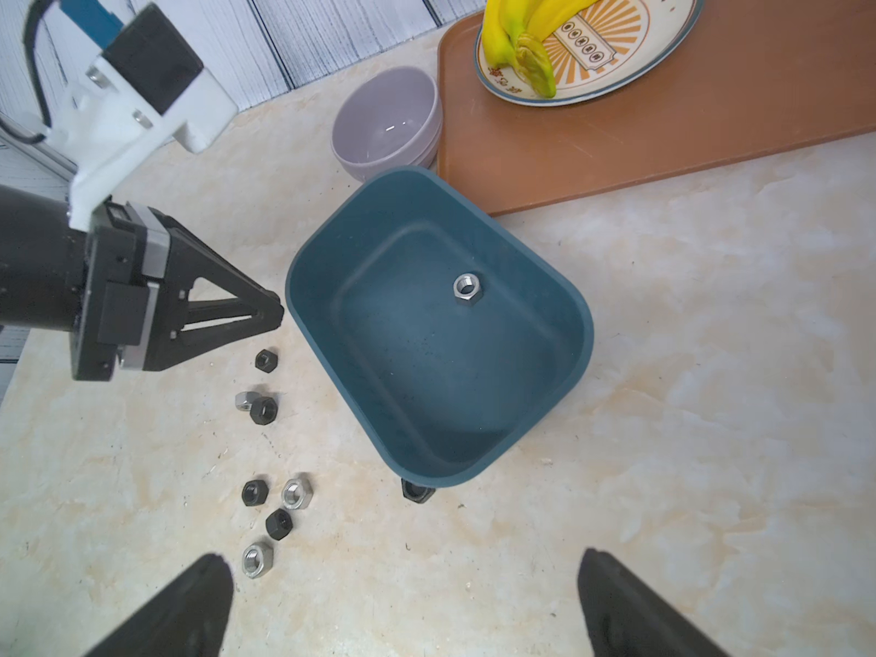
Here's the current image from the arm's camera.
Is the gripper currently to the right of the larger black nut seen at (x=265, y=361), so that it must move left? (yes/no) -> Yes.
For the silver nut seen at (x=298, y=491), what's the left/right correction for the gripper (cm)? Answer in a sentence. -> To line the gripper up with the silver nut seen at (x=298, y=491), it needs to move 9.6 centimetres to the left.
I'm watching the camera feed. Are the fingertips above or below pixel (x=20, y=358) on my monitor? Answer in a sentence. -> The fingertips appear below pixel (x=20, y=358) in the picture.
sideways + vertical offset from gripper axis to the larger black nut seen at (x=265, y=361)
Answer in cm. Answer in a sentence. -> The sideways and vertical offset from the gripper's axis to the larger black nut seen at (x=265, y=361) is 14.7 centimetres to the left and 9.2 centimetres down.
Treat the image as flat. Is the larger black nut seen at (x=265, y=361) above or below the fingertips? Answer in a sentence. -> In the image, the larger black nut seen at (x=265, y=361) is above the fingertips.
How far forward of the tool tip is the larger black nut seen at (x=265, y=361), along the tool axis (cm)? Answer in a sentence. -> Moving straight along its axis, the tool tip reaches the level of the larger black nut seen at (x=265, y=361) after 27.1 centimetres.
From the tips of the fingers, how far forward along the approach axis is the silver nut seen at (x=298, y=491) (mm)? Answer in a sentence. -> Only counting the approach direction, the silver nut seen at (x=298, y=491) is forward of the fingertip plane by 175 millimetres.
